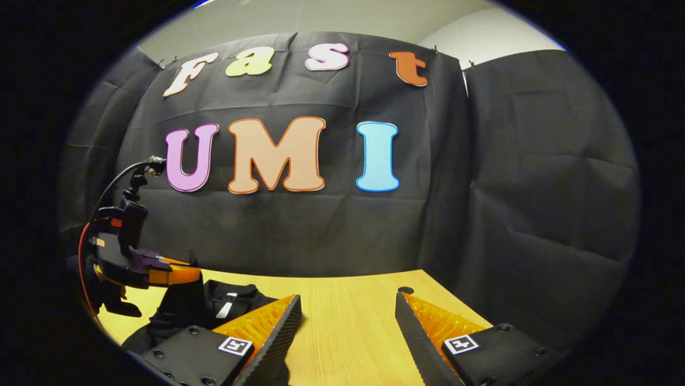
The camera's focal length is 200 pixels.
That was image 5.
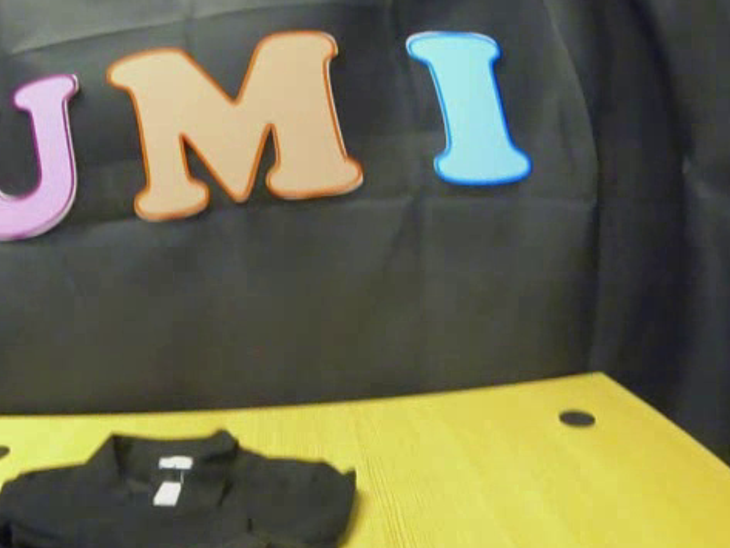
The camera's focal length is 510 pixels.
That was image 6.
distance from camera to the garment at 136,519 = 401 millimeters
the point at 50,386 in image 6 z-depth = 703 millimeters
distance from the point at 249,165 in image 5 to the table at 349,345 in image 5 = 679 millimeters
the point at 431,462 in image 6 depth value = 580 millimeters
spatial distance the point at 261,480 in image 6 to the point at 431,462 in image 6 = 211 millimeters
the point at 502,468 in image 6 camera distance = 562 millimeters
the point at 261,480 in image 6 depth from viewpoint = 501 millimeters
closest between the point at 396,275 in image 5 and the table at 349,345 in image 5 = the table at 349,345 in image 5
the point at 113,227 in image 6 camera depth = 703 millimeters
